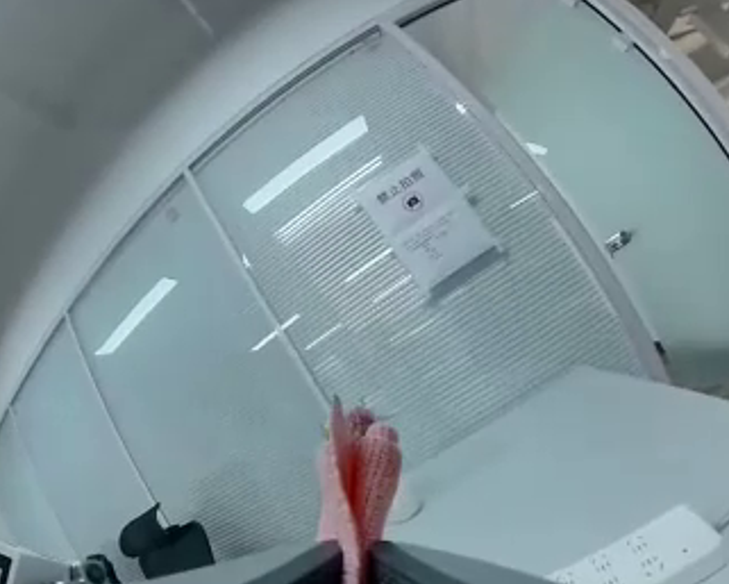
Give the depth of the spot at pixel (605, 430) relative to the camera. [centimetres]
55.8cm.
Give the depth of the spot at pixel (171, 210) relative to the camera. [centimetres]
164.4cm.
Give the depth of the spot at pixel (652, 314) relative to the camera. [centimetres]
152.6cm.
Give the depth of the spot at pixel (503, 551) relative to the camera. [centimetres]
40.6cm.
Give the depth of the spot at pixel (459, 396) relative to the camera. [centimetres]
119.4cm.
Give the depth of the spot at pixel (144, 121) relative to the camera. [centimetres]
183.2cm.
